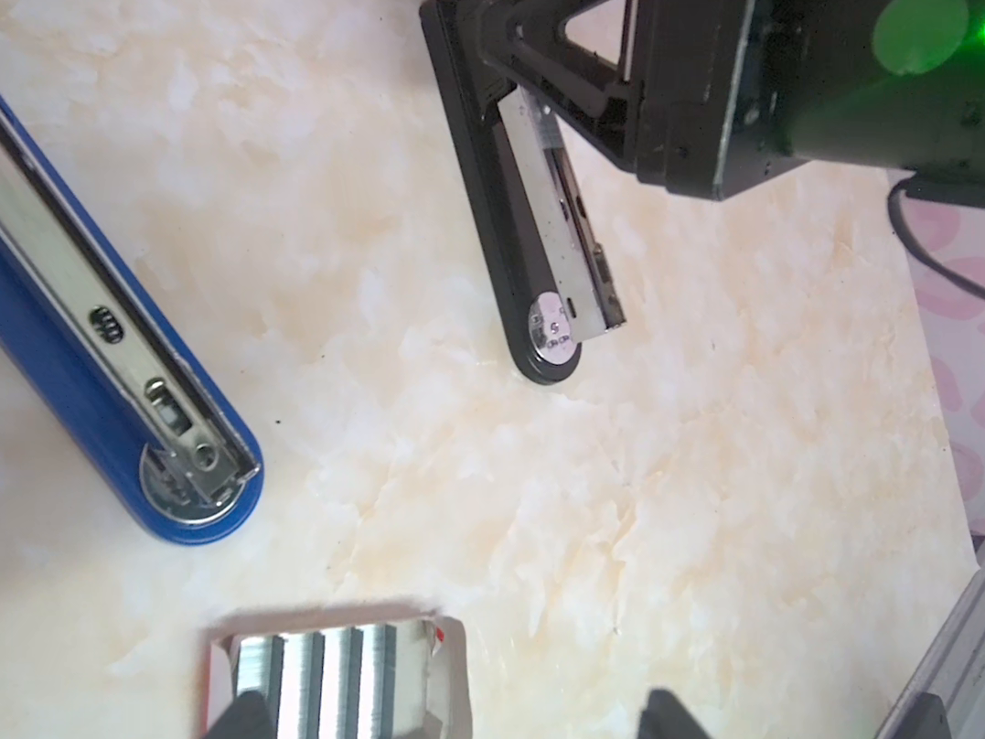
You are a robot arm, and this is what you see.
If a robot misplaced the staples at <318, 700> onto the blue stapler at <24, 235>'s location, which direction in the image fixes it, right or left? right
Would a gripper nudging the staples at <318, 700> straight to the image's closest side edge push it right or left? left
